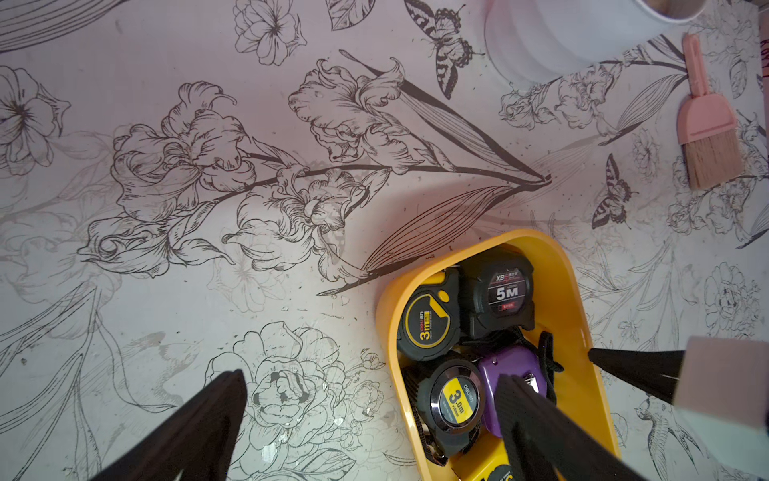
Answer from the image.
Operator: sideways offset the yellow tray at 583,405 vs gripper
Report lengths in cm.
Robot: Right by 19 cm
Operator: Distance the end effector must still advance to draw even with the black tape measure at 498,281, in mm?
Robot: Around 115 mm
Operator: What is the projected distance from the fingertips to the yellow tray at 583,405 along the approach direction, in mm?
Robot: Around 92 mm
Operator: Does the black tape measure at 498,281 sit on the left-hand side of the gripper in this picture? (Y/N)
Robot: N
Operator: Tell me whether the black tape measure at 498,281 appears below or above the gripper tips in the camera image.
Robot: Above
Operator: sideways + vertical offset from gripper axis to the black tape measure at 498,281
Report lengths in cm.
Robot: Right by 10 cm and down by 4 cm
